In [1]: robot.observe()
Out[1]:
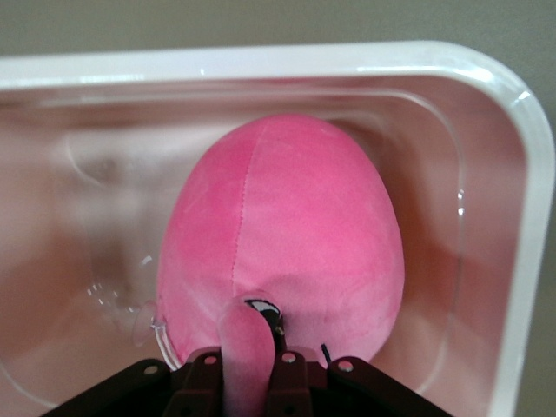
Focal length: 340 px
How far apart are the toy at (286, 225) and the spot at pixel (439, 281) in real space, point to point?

About 12.4cm

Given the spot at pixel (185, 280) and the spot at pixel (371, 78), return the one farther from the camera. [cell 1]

The spot at pixel (185, 280)

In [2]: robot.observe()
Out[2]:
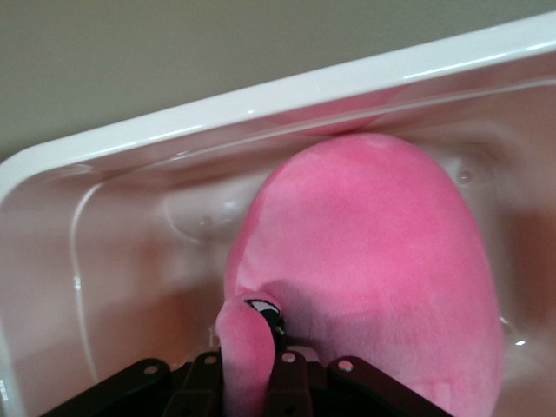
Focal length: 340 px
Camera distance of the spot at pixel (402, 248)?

About 16.1cm

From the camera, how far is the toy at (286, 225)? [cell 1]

About 16.3cm

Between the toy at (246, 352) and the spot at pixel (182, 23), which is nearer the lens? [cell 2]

The toy at (246, 352)

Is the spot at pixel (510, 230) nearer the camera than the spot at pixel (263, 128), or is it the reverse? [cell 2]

The spot at pixel (263, 128)

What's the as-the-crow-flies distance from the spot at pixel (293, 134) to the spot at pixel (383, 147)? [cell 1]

About 11.9cm

